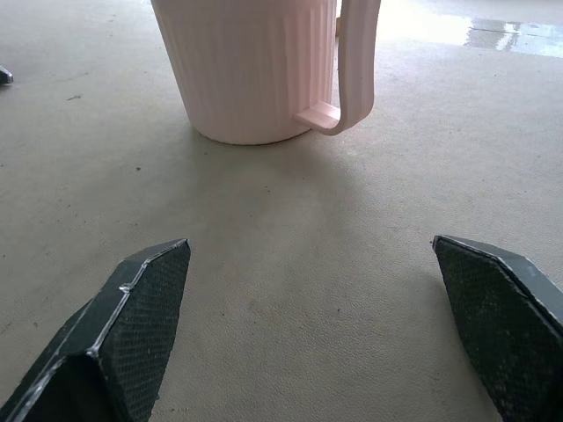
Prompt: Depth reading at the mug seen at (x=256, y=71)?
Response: 13.1 centimeters

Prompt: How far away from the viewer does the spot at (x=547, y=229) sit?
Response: 11.0 centimeters

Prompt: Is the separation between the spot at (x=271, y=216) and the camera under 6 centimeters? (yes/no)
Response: no

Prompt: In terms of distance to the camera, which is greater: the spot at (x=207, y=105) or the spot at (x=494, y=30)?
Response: the spot at (x=494, y=30)

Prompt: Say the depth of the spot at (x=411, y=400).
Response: 8.0 centimeters

